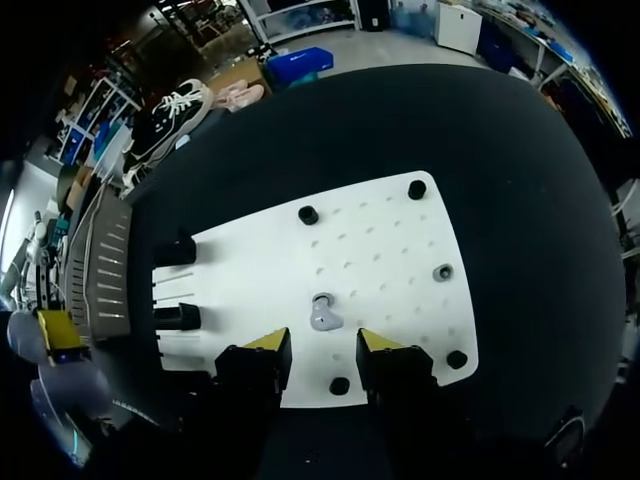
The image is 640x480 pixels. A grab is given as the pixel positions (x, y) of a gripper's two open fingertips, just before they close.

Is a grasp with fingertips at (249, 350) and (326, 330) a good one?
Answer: No

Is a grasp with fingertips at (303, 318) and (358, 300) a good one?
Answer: Yes

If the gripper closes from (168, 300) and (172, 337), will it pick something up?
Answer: Yes

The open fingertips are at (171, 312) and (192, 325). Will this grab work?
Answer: No

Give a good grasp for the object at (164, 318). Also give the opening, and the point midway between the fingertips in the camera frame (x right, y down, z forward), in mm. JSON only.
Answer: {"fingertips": [[182, 294], [188, 341]], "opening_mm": 44, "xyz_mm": [-126, 61, 153]}

